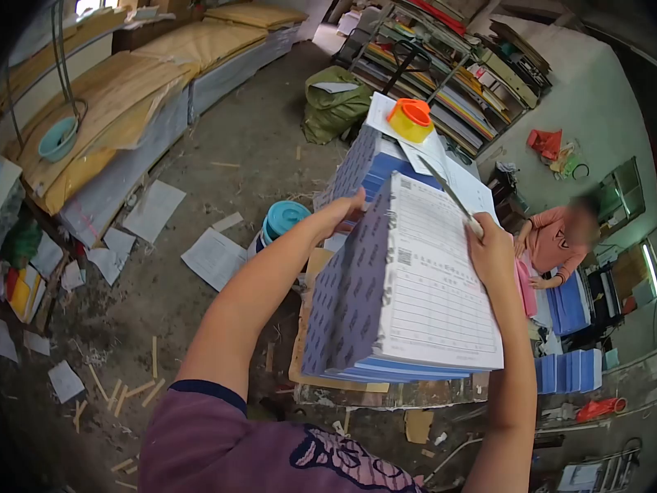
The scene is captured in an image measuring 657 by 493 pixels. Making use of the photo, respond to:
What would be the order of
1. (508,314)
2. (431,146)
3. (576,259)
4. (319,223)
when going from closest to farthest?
(508,314), (319,223), (431,146), (576,259)

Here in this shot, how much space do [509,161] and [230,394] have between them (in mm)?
2811

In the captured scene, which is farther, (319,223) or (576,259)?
(576,259)

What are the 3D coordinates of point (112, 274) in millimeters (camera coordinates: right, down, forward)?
(-1276, 151, 1067)

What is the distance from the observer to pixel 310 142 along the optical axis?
6.980 ft

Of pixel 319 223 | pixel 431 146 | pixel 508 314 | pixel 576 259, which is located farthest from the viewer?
pixel 576 259

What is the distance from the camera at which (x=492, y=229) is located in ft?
1.003

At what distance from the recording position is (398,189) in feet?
1.138

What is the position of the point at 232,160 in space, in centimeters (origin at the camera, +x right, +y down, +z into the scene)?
(-76.3, -68.0, 180.8)

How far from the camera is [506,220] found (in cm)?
205.9

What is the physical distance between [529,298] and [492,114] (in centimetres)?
222.1

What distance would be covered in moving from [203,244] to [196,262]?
133 millimetres

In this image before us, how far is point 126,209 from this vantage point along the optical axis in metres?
1.246

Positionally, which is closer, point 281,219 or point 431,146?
point 431,146

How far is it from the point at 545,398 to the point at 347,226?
60.41 inches

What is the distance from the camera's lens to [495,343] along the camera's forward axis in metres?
0.264

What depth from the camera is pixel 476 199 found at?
2.458 ft

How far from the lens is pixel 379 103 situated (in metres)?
0.587

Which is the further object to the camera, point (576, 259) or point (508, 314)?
point (576, 259)

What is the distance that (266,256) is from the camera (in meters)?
0.348

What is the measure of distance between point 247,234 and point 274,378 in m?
0.880

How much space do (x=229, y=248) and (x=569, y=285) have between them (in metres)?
2.167

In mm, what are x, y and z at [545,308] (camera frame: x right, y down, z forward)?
(1361, 388, 1111)
